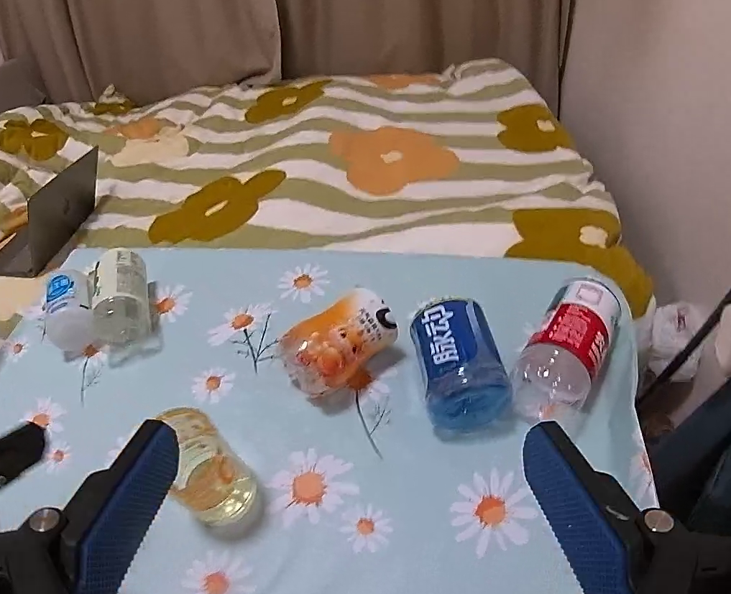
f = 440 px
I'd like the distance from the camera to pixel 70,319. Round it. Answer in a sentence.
In camera coordinates, pixel 70,319 has a depth of 15 in.

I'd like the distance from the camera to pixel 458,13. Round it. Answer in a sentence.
In camera coordinates, pixel 458,13 has a depth of 52 in.

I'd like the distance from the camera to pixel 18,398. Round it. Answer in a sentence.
In camera coordinates, pixel 18,398 has a depth of 14 in.

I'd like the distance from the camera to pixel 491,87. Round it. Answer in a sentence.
In camera coordinates, pixel 491,87 has a depth of 46 in.

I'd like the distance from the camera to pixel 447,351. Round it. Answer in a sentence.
In camera coordinates, pixel 447,351 has a depth of 12 in.

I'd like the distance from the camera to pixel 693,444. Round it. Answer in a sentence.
In camera coordinates, pixel 693,444 has a depth of 10 in.

